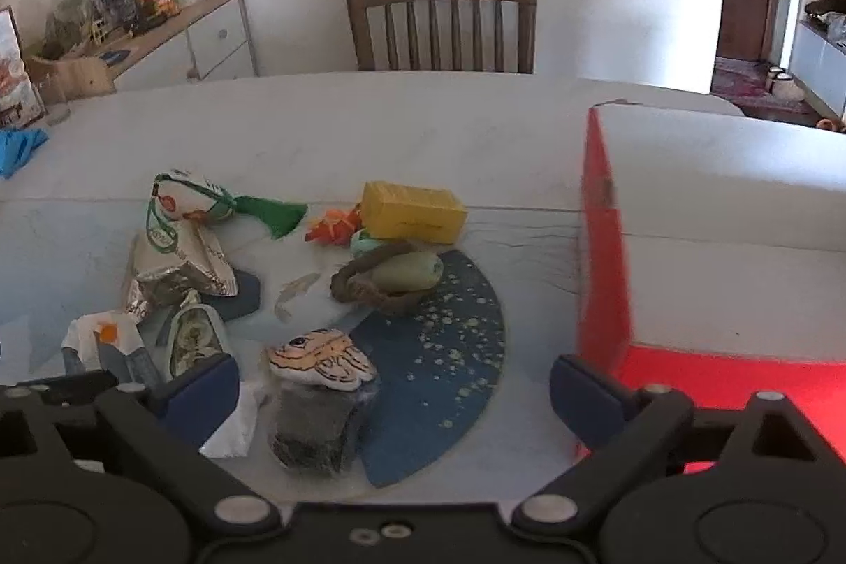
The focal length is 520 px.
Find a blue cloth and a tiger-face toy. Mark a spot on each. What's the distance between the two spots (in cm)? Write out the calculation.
Blue cloth: at (0, 154), depth ~ 60.9 cm
Tiger-face toy: at (321, 356), depth ~ 28.4 cm
Gap in the image plane ~ 59.0 cm
Depth gap = 60.9 - 28.4 = 32.5 cm
Total distance = sqrt(gap in the image plane**2 + depth gap**2) = sqrt(59.0**2 + 32.5**2) = 67.4 cm
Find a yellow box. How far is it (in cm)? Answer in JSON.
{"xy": [411, 210], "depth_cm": 36.5}
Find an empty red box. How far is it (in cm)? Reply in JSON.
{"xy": [749, 279], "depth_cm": 32.5}
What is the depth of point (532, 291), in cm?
35.2
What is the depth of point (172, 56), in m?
0.993
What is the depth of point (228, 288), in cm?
36.8
